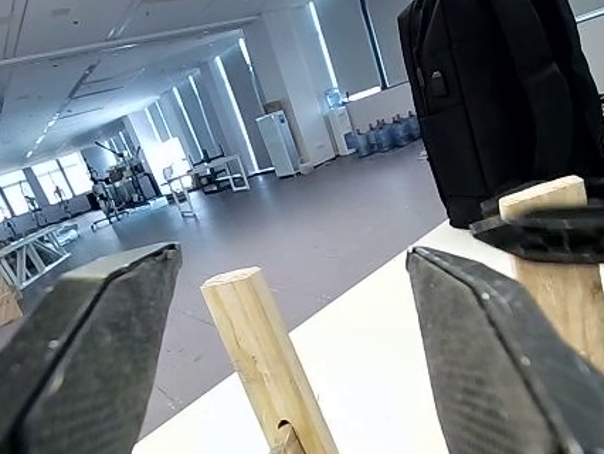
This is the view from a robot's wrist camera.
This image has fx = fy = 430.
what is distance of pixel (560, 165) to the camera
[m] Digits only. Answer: 0.690
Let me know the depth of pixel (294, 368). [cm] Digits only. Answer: 19.2
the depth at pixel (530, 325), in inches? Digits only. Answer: 2.4
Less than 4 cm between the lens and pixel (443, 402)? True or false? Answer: false
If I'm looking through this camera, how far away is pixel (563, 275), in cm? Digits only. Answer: 19.8
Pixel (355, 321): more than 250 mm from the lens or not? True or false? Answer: true
